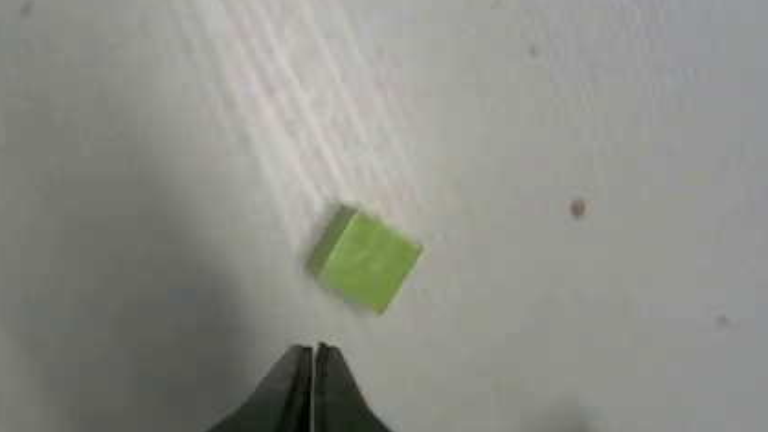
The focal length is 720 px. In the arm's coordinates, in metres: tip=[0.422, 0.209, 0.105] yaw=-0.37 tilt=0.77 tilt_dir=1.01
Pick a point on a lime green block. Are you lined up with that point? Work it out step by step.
Lime green block: pixel (362, 260)
Spot straight below the gripper: (276, 299)
Offset right in the image ≈ 0.024 m
Offset up in the image ≈ 0.016 m
Image right, in the arm's axes = (cos(yaw), sin(yaw)) = (cos(-0.37), sin(-0.37)) = (0.932, -0.362)
Image up, in the arm's axes = (-sin(yaw), cos(yaw)) = (0.362, 0.932)
Move = offset right × image right + offset up × image up = 0.024 × (0.932, -0.362) + 0.016 × (0.362, 0.932) = (0.028, 0.006) m
Target = tip + move = (0.422, 0.209) + (0.028, 0.006) = (0.450, 0.215) m
Distance to move = √(0.028² + 0.006²) = 0.029 m
Lined up (within 0.02 m)? 0.029 ≥ 0.02, so no
